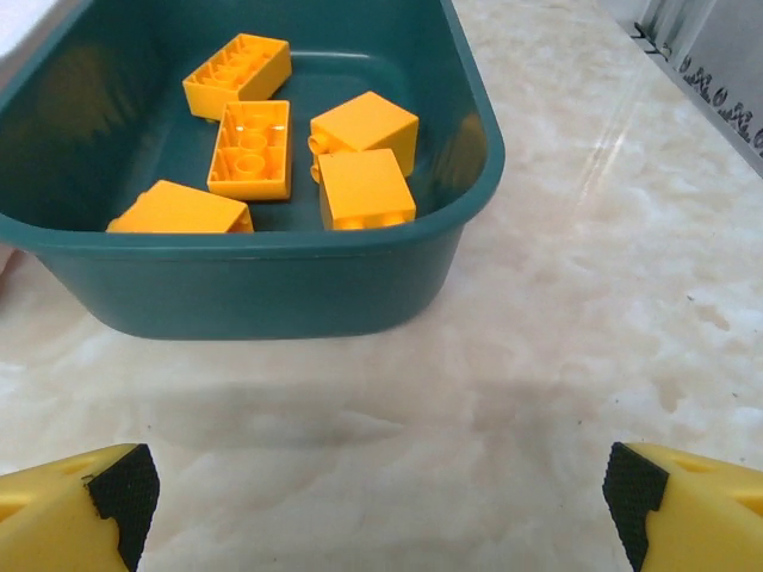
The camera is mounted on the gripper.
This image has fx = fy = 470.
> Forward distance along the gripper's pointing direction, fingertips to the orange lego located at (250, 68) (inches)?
8.6 inches
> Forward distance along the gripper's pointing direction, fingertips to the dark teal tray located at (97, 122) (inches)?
5.6 inches
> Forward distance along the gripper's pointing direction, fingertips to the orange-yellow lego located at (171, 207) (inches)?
3.8 inches
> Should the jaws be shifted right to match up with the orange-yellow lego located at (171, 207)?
no
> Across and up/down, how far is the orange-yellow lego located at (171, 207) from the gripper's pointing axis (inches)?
3.0 inches to the left; 1.0 inches up
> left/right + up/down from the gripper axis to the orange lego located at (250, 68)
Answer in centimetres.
7.2 centimetres to the left; 7.1 centimetres up
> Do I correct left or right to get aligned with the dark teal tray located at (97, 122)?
left
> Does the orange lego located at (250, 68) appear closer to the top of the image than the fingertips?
yes
